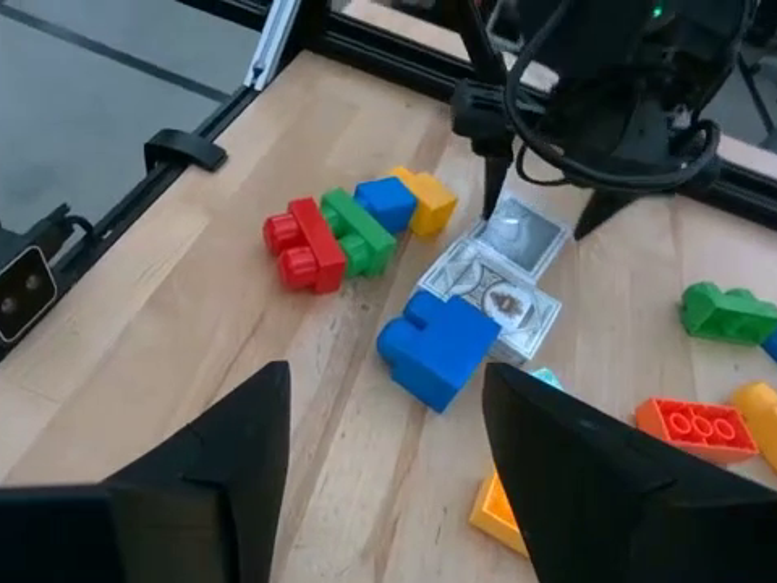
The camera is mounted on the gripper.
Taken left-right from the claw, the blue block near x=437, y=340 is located 0.049 metres right.
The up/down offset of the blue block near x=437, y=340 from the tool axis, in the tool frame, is 0.084 metres down.
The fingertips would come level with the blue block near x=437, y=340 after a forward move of 0.195 metres.
